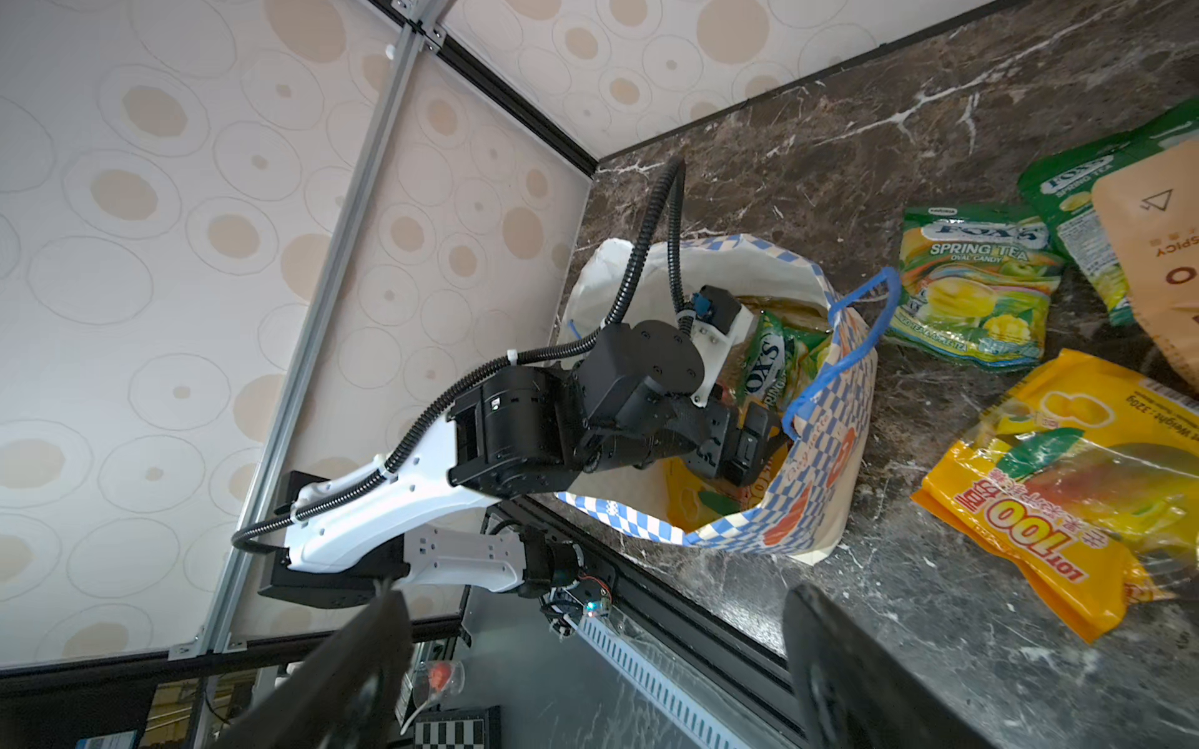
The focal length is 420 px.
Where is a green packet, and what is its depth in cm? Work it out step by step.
Position in the image: (980, 266)
Opposite edges: (968, 360), (989, 205)
Size in pixels = sqrt((989 - 968)^2 + (360 - 205)^2) = 156 px
Real size: about 15.4 cm
Depth = focal length * real size / size in pixels = 420 * 15.4 / 156 = 41.5 cm
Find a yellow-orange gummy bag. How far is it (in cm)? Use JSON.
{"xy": [1068, 482], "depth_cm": 30.5}
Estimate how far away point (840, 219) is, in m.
0.531
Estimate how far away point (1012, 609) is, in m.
0.347
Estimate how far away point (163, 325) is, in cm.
58.1
